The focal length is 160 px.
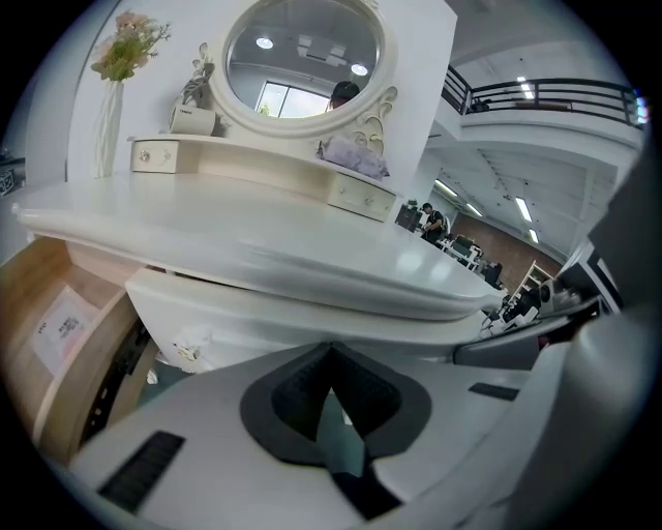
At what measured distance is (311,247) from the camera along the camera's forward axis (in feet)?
0.389

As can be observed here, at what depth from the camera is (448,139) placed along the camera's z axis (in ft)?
5.967

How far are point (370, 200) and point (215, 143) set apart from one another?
1.224ft

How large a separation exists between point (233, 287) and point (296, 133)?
1.399ft

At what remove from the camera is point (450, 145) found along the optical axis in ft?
6.414

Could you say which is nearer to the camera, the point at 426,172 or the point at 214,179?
the point at 214,179

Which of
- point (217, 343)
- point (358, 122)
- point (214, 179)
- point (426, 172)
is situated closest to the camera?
point (217, 343)

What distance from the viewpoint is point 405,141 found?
0.407m

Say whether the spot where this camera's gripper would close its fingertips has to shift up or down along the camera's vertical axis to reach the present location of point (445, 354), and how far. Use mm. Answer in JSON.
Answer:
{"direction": "down", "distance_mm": 42}

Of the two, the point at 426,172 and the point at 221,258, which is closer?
the point at 221,258

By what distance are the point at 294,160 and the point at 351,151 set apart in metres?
0.129

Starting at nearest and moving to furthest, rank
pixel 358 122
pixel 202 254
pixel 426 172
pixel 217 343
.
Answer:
pixel 202 254, pixel 217 343, pixel 358 122, pixel 426 172

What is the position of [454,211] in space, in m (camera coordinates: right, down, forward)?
(4.123, -1.621, 4.136)

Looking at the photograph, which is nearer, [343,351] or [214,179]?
[343,351]

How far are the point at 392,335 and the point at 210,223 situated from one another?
0.176 meters

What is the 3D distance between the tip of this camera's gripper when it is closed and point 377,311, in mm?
33

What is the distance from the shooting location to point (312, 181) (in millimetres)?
375

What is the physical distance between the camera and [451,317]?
134mm

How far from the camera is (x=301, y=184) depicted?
1.262ft

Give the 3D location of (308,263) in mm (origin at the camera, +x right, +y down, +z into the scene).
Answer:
(-12, 1, 92)

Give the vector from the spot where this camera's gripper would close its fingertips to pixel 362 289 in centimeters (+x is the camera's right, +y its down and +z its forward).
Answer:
(1.4, -3.5, -1.1)

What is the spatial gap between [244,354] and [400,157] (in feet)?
2.010

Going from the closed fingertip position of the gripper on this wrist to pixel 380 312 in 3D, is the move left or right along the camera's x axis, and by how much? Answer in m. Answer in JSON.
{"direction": "right", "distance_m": 0.032}

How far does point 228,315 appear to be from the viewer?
0.097 metres

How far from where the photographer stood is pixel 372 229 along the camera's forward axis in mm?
255

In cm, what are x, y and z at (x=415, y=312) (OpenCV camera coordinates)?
(7.1, 4.2, 11.4)

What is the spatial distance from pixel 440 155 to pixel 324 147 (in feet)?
13.633
